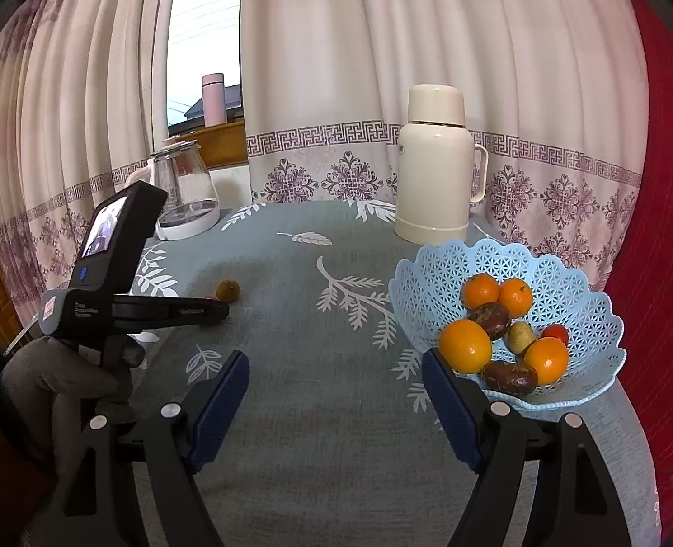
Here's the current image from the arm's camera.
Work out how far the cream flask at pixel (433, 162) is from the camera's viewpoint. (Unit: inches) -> about 14.1 in
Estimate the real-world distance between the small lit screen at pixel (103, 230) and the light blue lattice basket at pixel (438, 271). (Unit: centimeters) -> about 29.8 cm
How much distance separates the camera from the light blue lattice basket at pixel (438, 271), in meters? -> about 0.273 m
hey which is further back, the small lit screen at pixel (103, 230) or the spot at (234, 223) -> the spot at (234, 223)
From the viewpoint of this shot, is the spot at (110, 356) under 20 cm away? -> yes
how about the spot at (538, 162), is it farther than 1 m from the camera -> no
